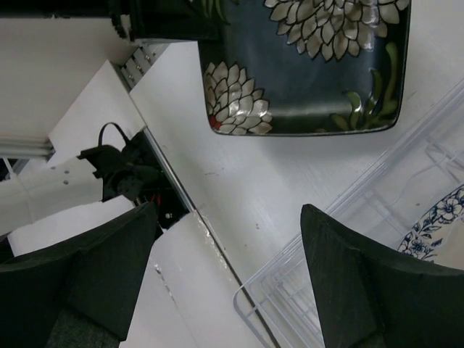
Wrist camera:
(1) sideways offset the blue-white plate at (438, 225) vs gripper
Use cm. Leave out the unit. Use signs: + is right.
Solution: +25.2
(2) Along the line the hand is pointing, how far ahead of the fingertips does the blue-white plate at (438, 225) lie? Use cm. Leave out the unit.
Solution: 9.3
